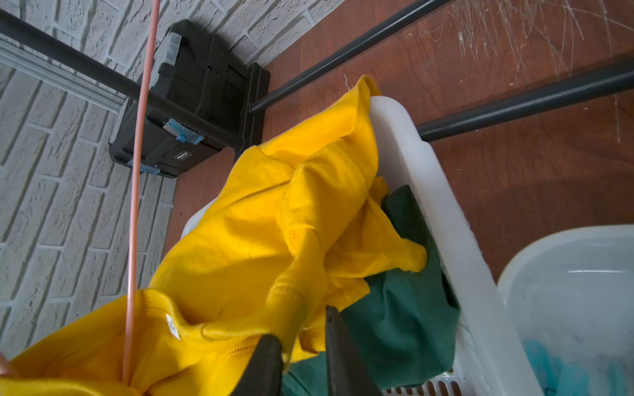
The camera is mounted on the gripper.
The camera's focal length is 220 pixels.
1. The white basket at pixel 492,367 is the target. How far do I shift sideways and vertically to align?
A: right by 0.08 meters, up by 0.02 meters
B: right by 0.08 meters, down by 0.02 meters
C: left by 0.08 meters, down by 0.02 meters
D: left by 0.08 meters, up by 0.02 meters
B: right by 0.08 meters, down by 0.02 meters
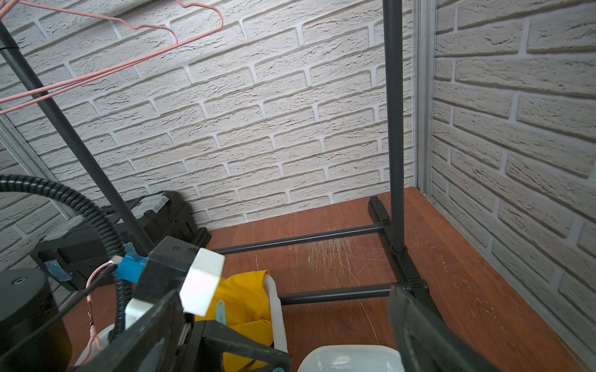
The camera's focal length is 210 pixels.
2. The teal clothespin at pixel 222,313 is the target. How far do I shift sideways and vertically to align?
A: right by 0.10 meters, up by 0.23 meters
B: left by 0.10 meters, down by 0.23 meters
C: right by 0.10 meters, down by 0.23 meters
D: left by 0.10 meters, up by 0.23 meters
B: left by 0.10 meters, down by 0.23 meters
